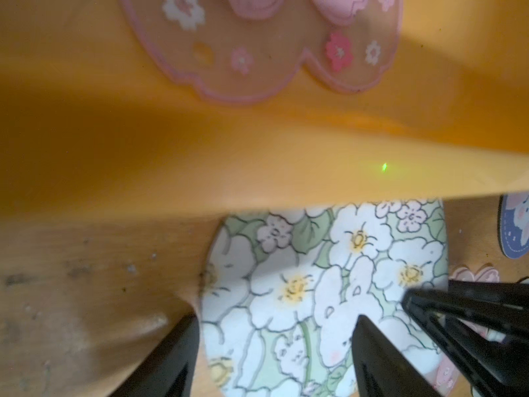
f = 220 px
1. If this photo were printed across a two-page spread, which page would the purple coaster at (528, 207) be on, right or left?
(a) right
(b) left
a
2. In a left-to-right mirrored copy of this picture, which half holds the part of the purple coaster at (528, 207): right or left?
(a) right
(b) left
b
